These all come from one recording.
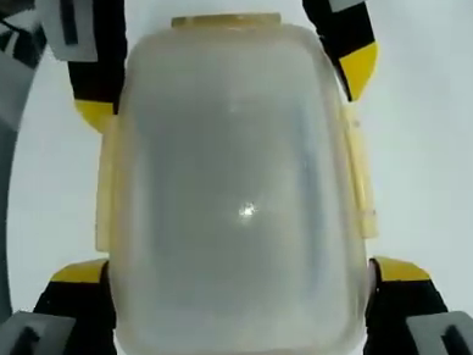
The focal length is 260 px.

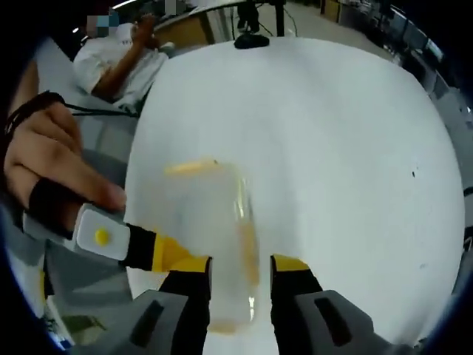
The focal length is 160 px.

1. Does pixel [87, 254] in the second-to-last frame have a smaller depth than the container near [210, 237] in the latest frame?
Yes
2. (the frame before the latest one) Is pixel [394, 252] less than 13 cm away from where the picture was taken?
No
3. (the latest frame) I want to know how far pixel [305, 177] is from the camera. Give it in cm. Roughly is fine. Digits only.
21
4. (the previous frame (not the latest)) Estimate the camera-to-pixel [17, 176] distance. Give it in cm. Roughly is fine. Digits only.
17
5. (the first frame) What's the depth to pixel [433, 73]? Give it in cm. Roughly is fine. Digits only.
20
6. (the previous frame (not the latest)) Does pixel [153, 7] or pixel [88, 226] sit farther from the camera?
pixel [153, 7]
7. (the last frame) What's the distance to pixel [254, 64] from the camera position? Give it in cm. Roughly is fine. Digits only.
29
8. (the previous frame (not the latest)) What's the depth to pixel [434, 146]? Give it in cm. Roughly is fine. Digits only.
18
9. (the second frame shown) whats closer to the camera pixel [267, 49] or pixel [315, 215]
pixel [315, 215]
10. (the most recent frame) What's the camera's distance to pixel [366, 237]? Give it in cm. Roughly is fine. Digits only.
17
